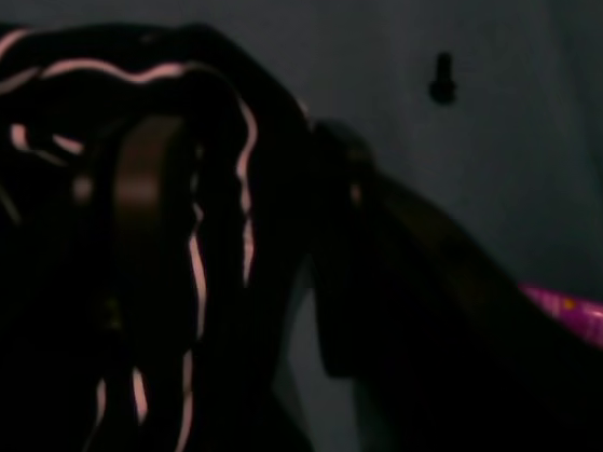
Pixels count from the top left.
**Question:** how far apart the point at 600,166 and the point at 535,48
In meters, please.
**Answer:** 0.048 meters

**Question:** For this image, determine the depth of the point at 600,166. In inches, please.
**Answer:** 8.7 inches

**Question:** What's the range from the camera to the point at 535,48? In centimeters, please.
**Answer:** 22.0 centimeters

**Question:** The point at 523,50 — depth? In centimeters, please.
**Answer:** 22.0 centimeters

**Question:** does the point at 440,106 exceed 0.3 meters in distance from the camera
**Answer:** nope

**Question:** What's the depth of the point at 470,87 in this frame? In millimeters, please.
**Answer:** 220 millimeters

